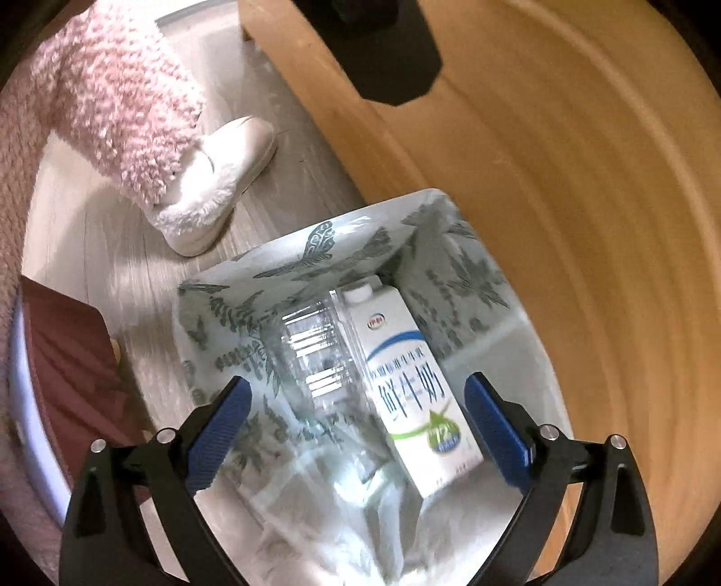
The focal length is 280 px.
Work out how much farther the spot at 165,393 lies from the camera than the spot at 444,338 does.
1: 48 mm
2: 12 mm
3: 24 mm
4: 95 mm

1

the camera and the spot at 235,316 less than 120 mm apart?
1: Yes
2: No

2

farther from camera: the spot at 212,202 or the spot at 432,281?
1: the spot at 212,202
2: the spot at 432,281

1

In this photo, does the spot at 334,310 lie less than 590 mm from the point the shot was taken from?
1: No
2: Yes

2

